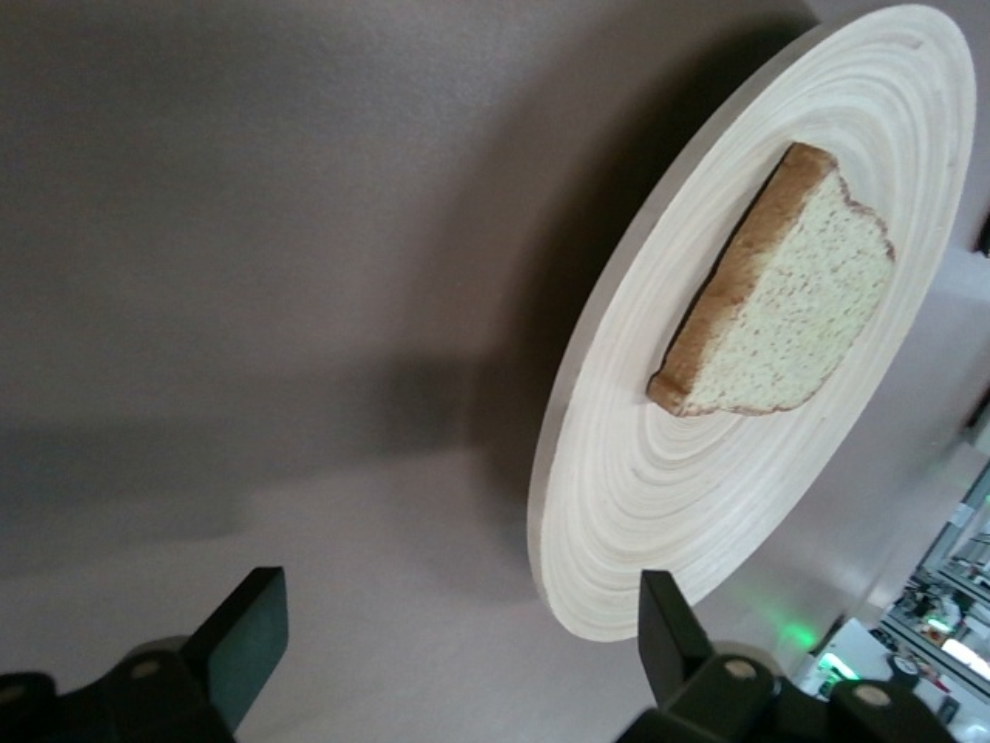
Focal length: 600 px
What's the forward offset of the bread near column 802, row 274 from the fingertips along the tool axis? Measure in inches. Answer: 4.2 inches.
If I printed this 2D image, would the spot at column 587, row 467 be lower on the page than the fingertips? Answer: No.
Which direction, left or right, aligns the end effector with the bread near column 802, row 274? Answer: Right.
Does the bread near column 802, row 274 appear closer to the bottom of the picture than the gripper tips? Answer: No.
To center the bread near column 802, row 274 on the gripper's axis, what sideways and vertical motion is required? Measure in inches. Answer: 5.6 inches right; 3.9 inches up.
